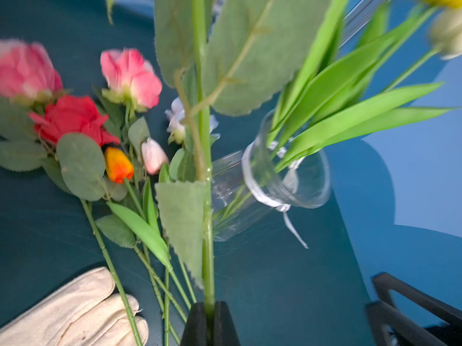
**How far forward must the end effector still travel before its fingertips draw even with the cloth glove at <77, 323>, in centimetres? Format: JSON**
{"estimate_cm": 6.3}

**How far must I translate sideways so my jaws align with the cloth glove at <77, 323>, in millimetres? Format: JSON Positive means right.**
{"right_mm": -140}

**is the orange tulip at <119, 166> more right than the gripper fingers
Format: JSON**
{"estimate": false}

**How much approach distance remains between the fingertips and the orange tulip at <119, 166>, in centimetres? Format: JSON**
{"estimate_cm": 16.0}

